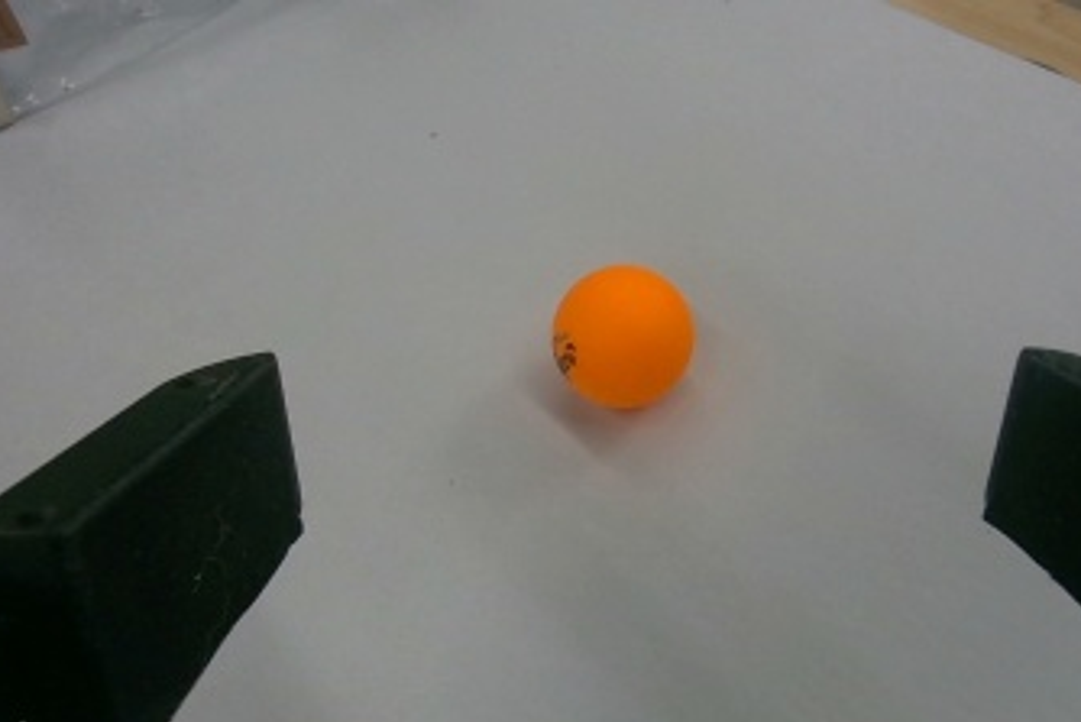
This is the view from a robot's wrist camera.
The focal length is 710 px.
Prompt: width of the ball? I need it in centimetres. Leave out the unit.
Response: 3.9

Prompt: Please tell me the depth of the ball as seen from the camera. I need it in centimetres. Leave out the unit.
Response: 18.7

